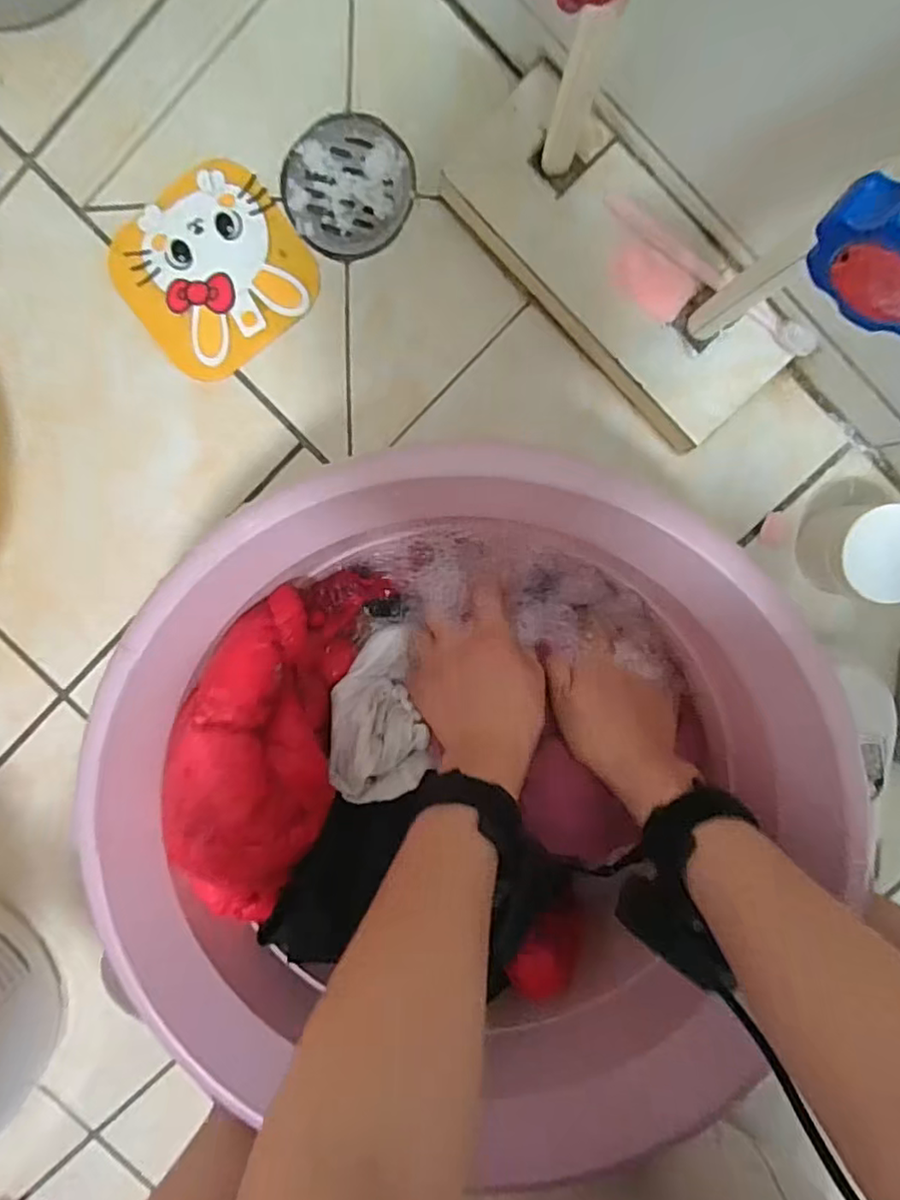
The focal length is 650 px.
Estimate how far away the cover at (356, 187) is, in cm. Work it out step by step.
Edges: (348, 111), (348, 262)
Physical size ≈ 12.0 cm
Apparent size = 262 − 111 = 151 px
Depth = focal length × physical size / apparent size = 650 × 12.0 / 151 = 51.7 cm
